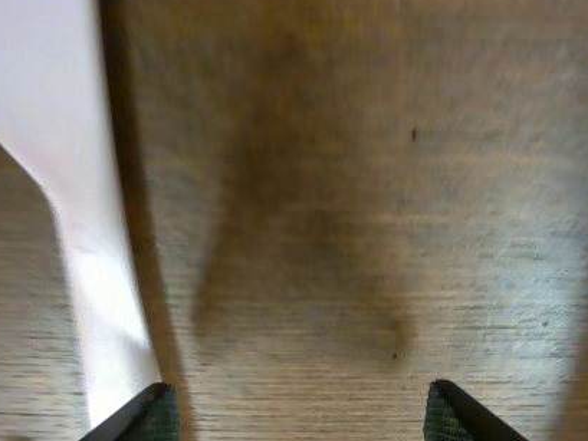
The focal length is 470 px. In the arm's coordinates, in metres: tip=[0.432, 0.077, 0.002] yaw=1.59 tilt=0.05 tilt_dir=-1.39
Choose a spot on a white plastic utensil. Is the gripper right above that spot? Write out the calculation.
White plastic utensil: at (26, 38)
Spot straight below the gripper: (303, 372)
Offset right in the picture ≈ -0.044 m
Offset up in the picture ≈ 0.069 m
Picture right, in the arm's axes = (cos(yaw), sin(yaw)) = (cos(1.59), sin(1.59)) = (-0.019, 1.000)
Picture up, in the arm's axes = (-sin(yaw), cos(yaw)) = (-1.000, -0.019)
Move = offset right × picture right + offset up × picture up = -0.044 × (-0.019, 1.000) + 0.069 × (-1.000, -0.019) = (-0.068, -0.045) m
Target = tip + move = (0.432, 0.077) + (-0.068, -0.045) = (0.364, 0.032) m
Length of the move = √((-0.068)² + (-0.045)²) = 0.082 m
Lined up (within 0.02 m)? 0.082 ≥ 0.02, so no
